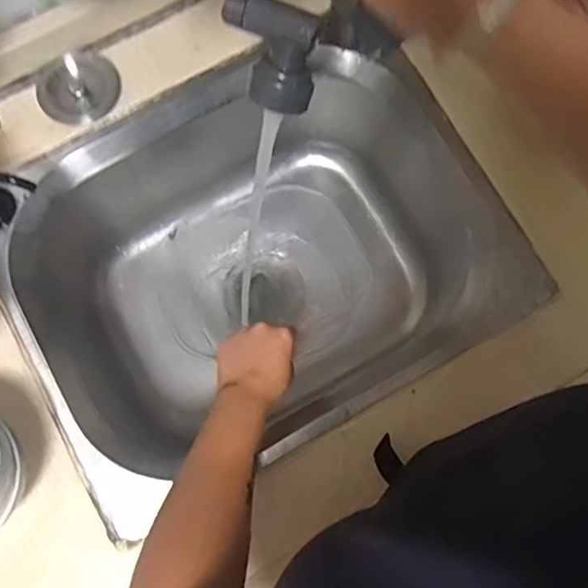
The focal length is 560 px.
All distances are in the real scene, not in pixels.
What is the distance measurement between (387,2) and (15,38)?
0.470m

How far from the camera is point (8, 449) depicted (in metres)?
0.468

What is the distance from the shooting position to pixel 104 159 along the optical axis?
2.027ft

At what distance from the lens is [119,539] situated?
0.527 meters

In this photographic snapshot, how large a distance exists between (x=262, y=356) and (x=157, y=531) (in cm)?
18.8

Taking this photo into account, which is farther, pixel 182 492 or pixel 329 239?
pixel 329 239

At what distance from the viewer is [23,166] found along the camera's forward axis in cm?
62.5

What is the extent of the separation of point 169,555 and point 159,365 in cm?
39.5

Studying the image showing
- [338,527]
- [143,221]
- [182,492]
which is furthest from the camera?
[143,221]

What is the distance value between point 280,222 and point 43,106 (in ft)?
1.090

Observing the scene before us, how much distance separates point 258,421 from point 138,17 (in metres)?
0.469

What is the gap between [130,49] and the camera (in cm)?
64.5

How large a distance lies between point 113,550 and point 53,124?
44.7 centimetres

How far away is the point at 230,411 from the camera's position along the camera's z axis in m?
0.491

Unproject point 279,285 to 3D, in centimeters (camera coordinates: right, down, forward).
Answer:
(-2.0, -1.1, 76.3)

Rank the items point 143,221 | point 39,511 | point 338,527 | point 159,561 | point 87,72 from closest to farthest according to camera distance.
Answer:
point 338,527 < point 159,561 < point 39,511 < point 87,72 < point 143,221

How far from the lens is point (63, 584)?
54.1cm

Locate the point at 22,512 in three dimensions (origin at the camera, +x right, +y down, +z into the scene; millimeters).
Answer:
(-255, 205, 524)

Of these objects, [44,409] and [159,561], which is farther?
[44,409]

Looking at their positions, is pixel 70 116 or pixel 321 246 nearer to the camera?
pixel 70 116

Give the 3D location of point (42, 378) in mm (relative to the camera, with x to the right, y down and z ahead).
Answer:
(-254, 85, 567)

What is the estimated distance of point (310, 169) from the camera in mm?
788

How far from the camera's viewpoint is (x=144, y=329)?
2.503 feet
